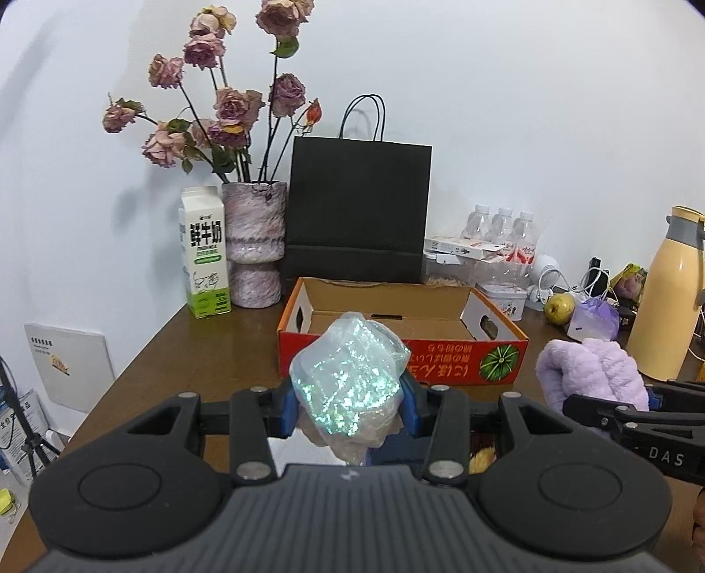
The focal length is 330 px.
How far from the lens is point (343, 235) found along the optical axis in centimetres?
58.9

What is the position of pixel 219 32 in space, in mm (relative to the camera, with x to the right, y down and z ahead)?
(-210, -419, 370)

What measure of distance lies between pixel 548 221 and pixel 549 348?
26.08 inches

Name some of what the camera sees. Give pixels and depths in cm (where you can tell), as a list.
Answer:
- black paper bag [359, 212]: 57.7 cm
- crinkled iridescent plastic bag [348, 388]: 11.9 cm
- towel [591, 375]: 16.4 cm
- yellow flask [666, 300]
- open red cardboard box [444, 361]: 39.4 cm
- milk carton [204, 260]: 53.4 cm

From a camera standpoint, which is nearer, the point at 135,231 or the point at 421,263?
the point at 421,263

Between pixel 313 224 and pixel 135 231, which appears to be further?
pixel 135 231

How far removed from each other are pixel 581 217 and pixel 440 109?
18.75 inches

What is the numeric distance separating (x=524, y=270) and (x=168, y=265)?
840 mm

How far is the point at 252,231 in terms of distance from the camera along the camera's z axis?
557mm

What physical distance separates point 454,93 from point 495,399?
0.623 metres

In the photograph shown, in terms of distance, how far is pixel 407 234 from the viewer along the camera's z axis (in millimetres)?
588

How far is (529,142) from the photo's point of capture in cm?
64.4

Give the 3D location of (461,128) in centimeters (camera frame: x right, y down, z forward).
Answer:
(24.5, -36.6, 63.2)

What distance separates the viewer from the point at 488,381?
0.409 metres

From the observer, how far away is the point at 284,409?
103mm

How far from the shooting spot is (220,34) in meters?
0.378

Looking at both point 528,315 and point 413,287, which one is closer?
point 413,287

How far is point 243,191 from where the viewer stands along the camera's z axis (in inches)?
20.95
